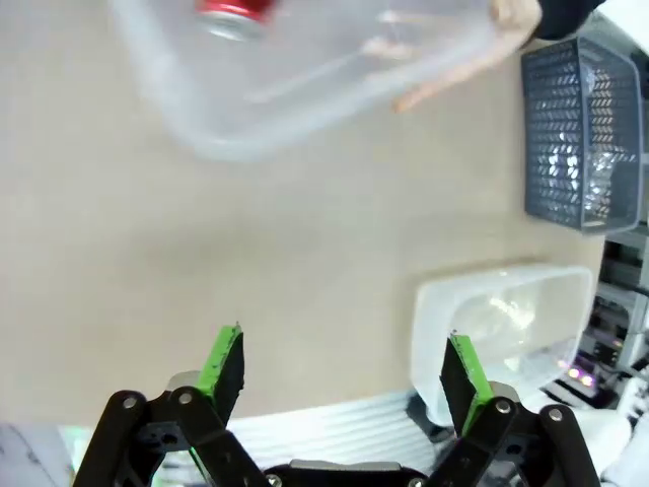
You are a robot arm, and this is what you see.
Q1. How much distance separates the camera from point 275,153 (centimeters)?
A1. about 41.0 centimetres

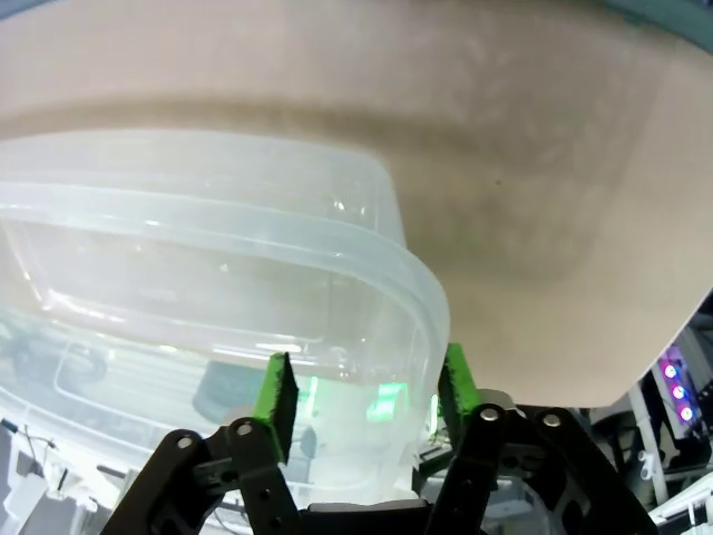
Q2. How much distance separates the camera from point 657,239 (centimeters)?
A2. about 17.9 centimetres

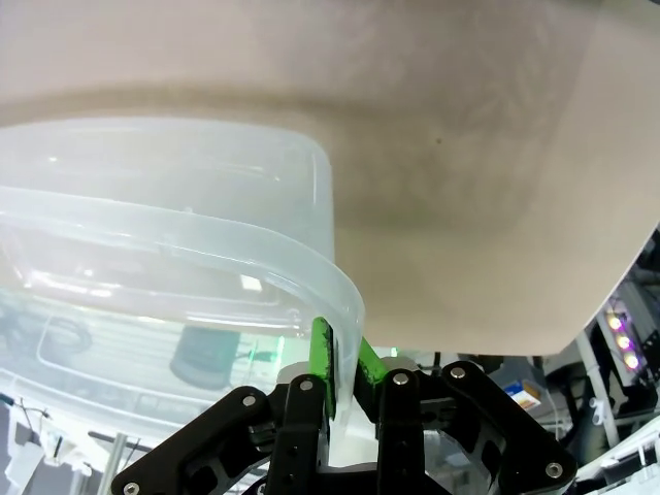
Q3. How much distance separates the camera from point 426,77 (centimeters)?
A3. about 14.9 centimetres

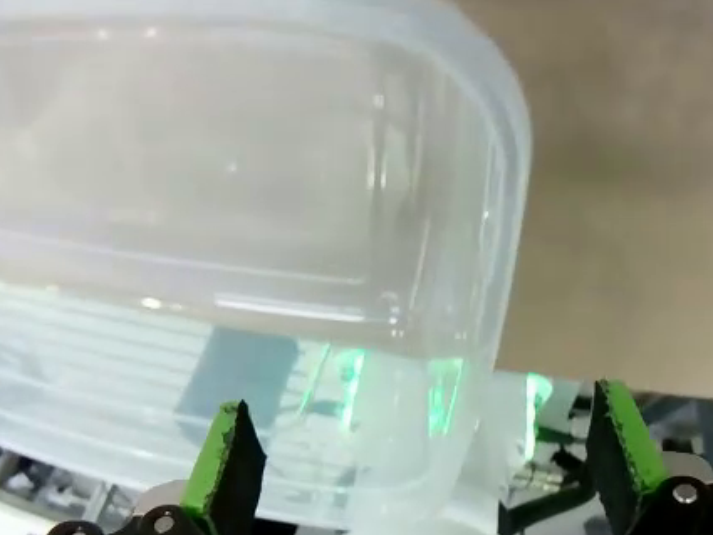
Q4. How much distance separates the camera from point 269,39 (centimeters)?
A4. about 21.1 centimetres

